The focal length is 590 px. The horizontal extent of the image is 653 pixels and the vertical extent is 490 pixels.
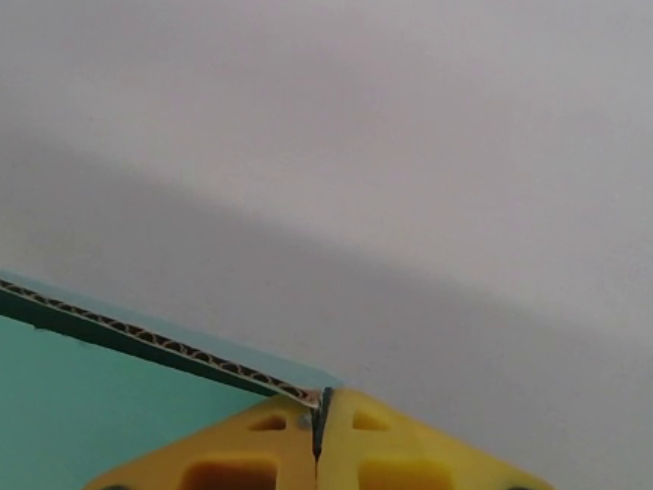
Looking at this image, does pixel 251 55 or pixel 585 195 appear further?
pixel 251 55

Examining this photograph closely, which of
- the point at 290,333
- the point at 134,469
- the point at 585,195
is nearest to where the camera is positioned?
the point at 134,469

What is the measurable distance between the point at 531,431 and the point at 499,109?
152mm

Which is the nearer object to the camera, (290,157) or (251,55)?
(290,157)

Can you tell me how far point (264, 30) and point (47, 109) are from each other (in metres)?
0.123

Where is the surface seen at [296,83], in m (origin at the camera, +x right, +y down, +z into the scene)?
(-0.016, -0.083, 0.300)

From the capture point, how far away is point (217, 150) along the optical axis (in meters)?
0.280

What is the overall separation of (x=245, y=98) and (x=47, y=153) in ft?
0.329

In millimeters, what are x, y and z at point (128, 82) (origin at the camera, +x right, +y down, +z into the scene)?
(-105, -86, 305)

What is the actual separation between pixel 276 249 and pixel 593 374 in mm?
132

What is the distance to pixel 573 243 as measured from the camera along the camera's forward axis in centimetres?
24.8

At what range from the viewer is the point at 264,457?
74 mm

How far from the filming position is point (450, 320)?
0.767ft

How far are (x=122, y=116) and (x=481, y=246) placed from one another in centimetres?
18.6

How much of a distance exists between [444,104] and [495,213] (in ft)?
0.216

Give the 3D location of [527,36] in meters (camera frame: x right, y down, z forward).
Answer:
(0.108, -0.112, 0.311)

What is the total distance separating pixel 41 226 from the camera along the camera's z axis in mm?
262

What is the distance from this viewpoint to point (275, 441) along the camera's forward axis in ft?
0.252

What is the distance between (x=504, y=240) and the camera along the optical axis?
25.0 cm

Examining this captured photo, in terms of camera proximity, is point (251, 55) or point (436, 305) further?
point (251, 55)

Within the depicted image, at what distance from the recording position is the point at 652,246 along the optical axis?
246 mm

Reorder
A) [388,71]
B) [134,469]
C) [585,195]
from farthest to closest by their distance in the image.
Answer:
[388,71] > [585,195] > [134,469]

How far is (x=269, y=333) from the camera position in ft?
0.765
